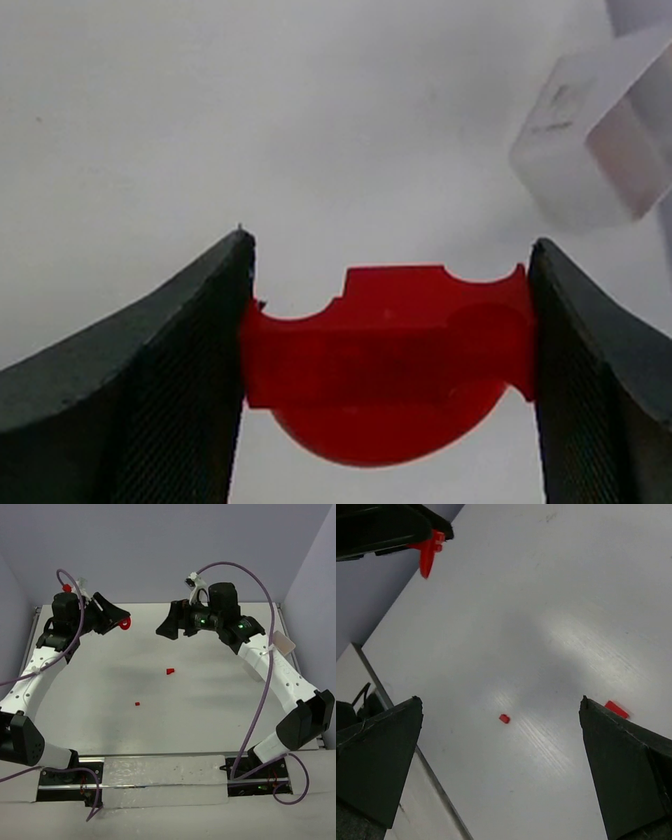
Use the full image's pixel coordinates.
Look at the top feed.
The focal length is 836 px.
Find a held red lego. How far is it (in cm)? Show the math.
Pixel: (386, 381)
Endpoints: (387, 266), (389, 464)
Span in pixels = √((389 - 387)² + (464 - 266)²) = 198 px
True span ≈ 3.3 cm
Depth = focal length · true span / span in pixels = 836 · 3.3 / 198 = 13.9 cm
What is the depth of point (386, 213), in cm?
55.7
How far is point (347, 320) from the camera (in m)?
0.129
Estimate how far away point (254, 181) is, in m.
0.485
